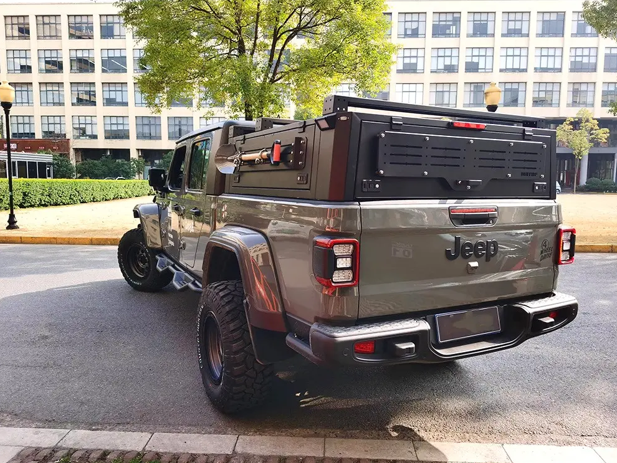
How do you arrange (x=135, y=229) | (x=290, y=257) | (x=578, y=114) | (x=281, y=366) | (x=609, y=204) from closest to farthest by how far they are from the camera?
(x=290, y=257) → (x=281, y=366) → (x=135, y=229) → (x=609, y=204) → (x=578, y=114)

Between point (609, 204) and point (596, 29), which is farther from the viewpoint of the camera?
point (609, 204)

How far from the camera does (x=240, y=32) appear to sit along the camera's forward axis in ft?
39.5

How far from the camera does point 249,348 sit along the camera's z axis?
10.3ft

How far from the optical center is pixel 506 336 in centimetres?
308

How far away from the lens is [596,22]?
1398 cm

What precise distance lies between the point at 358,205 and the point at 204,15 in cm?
1075

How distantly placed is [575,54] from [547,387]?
58.8 m

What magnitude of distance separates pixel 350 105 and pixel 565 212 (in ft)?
67.6

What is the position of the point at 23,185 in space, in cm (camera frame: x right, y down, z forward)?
(-1155, -187, 1958)

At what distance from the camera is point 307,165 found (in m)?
2.85

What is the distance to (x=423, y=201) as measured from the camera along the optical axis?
2.81 meters

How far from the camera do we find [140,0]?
11.6 metres

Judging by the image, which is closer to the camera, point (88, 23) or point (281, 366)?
point (281, 366)

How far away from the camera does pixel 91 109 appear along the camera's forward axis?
5681cm

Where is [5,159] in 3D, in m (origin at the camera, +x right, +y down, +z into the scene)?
(-25.51, -6.10, 40.66)

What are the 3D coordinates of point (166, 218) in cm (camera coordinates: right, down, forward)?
(-162, -15, 550)

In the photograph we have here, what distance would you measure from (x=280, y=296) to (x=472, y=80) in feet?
183

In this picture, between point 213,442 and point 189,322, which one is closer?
point 213,442

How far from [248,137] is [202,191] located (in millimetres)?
974

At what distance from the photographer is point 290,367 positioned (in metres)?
4.11

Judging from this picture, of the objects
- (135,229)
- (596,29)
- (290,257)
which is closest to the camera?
(290,257)

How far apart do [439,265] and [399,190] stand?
0.50m
